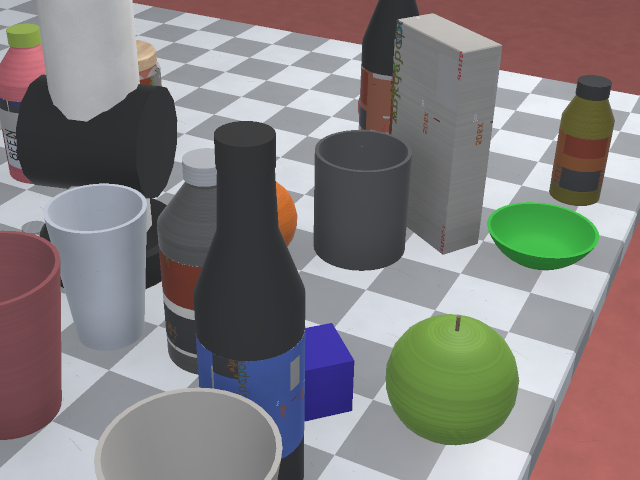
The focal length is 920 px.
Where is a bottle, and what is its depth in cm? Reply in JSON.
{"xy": [253, 292], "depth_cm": 46.2}
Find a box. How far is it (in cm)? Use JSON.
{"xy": [444, 124], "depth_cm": 73.5}
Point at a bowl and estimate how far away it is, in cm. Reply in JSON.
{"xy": [542, 234], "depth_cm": 80.6}
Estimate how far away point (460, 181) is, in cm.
75.4
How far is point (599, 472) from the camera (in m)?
1.419
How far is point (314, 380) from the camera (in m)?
0.590
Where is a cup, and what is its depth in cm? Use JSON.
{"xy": [102, 261], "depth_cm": 61.8}
